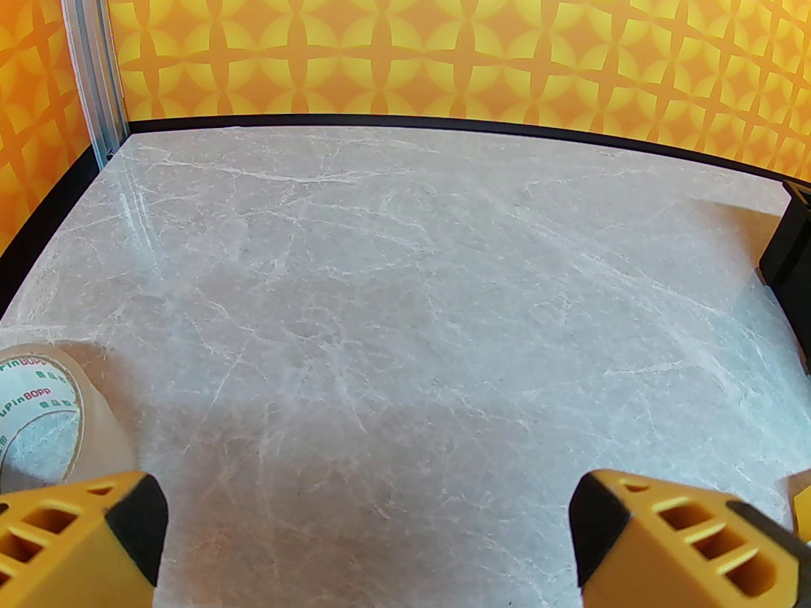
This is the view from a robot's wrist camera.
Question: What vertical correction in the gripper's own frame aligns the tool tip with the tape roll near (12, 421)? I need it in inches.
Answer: The TCP, moving up or down in the gripper frame to center on the tape roll near (12, 421), needs to go 2.6 in down.

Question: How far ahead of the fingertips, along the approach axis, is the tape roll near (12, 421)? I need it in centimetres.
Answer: Depth-wise, along the approach, the tape roll near (12, 421) lies in front of the fingers by 6.6 cm.

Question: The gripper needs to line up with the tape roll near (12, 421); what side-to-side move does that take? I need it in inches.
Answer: In the left-right direction, the tape roll near (12, 421) is displaced from the claw by 6.4 in left.

